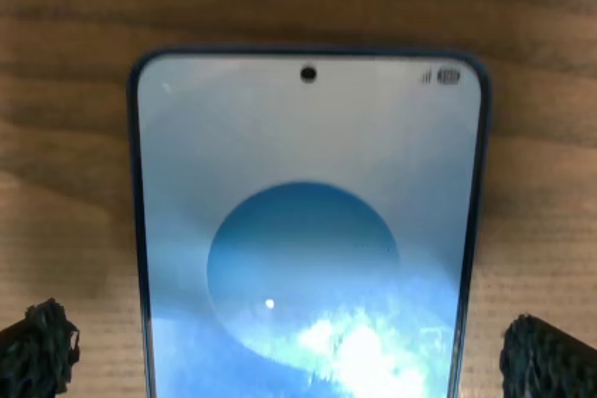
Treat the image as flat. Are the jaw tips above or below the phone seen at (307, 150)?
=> below
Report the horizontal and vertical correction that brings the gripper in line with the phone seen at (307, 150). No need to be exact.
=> 1 cm right / 3 cm up
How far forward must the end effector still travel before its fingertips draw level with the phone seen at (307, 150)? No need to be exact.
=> 2 cm
